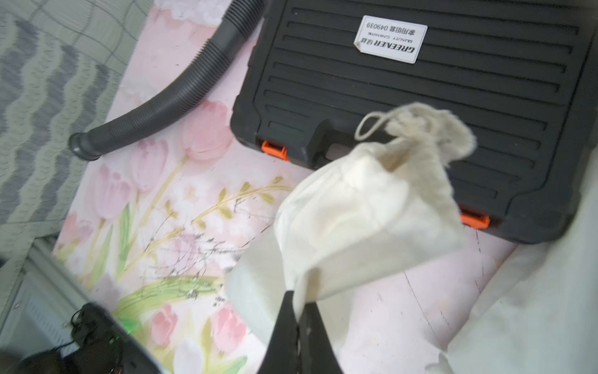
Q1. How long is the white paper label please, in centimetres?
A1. 6.9 cm

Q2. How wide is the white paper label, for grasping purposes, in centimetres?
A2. 4.1 cm

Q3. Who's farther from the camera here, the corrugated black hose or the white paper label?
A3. the corrugated black hose

